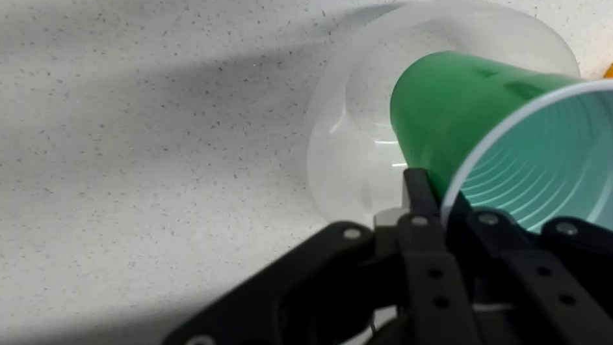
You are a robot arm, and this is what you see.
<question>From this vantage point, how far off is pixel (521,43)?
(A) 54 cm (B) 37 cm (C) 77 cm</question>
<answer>B</answer>
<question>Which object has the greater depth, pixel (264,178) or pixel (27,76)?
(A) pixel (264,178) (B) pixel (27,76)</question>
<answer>A</answer>
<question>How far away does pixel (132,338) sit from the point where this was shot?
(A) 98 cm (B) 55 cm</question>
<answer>B</answer>
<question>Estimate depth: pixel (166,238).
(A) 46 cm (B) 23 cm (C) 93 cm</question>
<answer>A</answer>
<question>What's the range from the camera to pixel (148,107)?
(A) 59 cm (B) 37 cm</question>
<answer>B</answer>
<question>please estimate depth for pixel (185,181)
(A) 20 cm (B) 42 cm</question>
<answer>B</answer>
